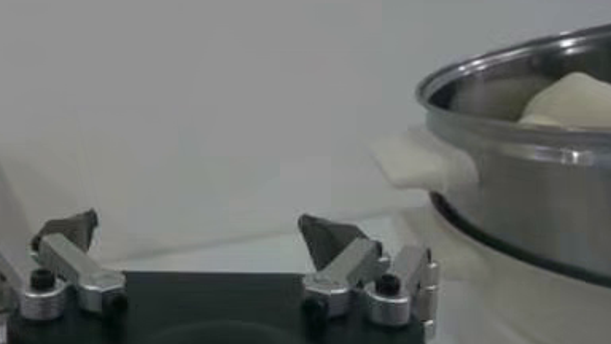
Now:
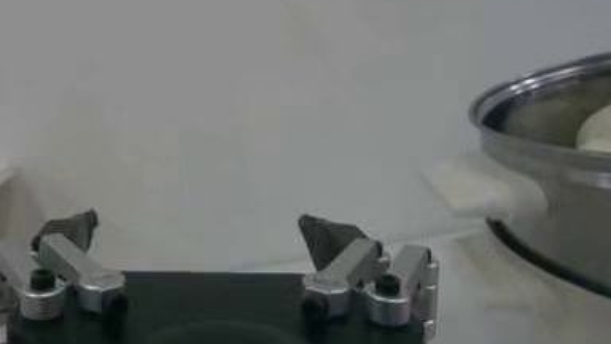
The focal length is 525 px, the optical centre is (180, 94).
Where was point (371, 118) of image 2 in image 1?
[335, 99]
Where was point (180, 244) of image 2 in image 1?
[148, 222]
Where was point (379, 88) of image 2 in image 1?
[343, 69]
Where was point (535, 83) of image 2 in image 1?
[482, 64]
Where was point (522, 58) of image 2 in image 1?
[481, 41]
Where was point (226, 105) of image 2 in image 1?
[194, 85]
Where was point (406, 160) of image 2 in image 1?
[368, 139]
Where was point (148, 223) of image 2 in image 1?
[116, 201]
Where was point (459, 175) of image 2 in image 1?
[402, 150]
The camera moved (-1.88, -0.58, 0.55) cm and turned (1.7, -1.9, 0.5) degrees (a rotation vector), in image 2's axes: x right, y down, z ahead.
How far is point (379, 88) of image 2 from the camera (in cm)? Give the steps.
Same point in image 1: (343, 69)
Lens distortion: small
Without the rotation = (343, 69) rotated by (-1.7, 1.9, -0.5) degrees = (362, 83)
Parallax in x = 362 - 379 = -17 px
Pixels from centre = 362 - 180 = 182 px
Depth = (focal length · move right - pixels from centre · move ahead) / parallax = (525 · (-1.88) - 182 · 0.55) / (-17) = (-987 - 100.1) / (-17) = -1087.1 / (-17) = 63.9 cm
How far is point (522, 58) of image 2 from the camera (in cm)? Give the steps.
Same point in image 1: (481, 41)
Lens distortion: small
Without the rotation = (481, 41) rotated by (-1.7, 1.9, -0.5) degrees = (503, 53)
Parallax in x = 503 - 522 = -19 px
Pixels from centre = 503 - 180 = 323 px
Depth = (focal length · move right - pixels from centre · move ahead) / parallax = (525 · (-1.88) - 323 · 0.55) / (-19) = (-987 - 177.65) / (-19) = -1164.65 / (-19) = 61.3 cm
